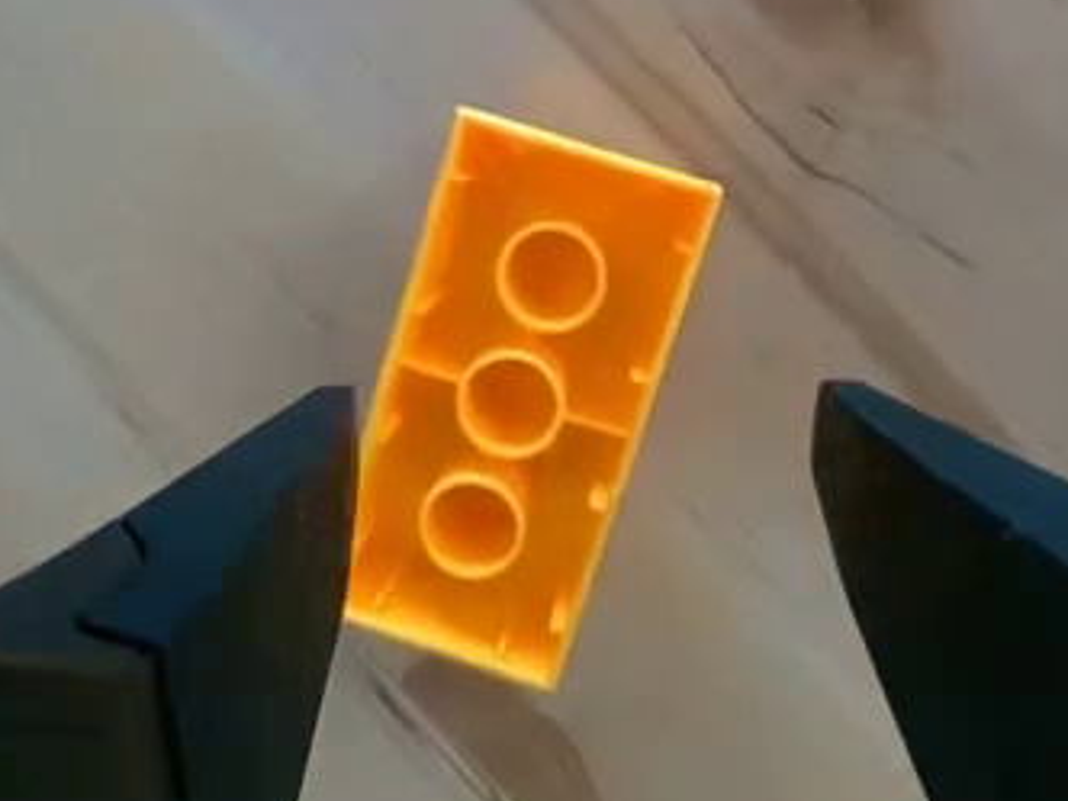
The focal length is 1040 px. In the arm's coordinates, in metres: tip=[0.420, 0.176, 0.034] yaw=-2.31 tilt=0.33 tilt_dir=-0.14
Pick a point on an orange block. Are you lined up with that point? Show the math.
Orange block: at (522, 403)
Spot straight below the gripper: (606, 398)
Offset right in the image ≈ -0.009 m
Offset up in the image ≈ 0.000 m
Image right, in the arm's axes = (cos(yaw), sin(yaw)) = (cos(-2.31), sin(-2.31)) = (-0.674, -0.739)
Image up, in the arm's axes = (-sin(yaw), cos(yaw)) = (0.739, -0.674)
Move = offset right × image right + offset up × image up = -0.009 × (-0.674, -0.739) + 0.000 × (0.739, -0.674) = (0.006, 0.007) m
Goal = tip + move = (0.420, 0.176) + (0.006, 0.007) = (0.426, 0.183) m
Distance to move = √(0.006² + 0.007²) = 0.009 m
Lined up (within 0.02 m)? 0.009 < 0.02, so yes
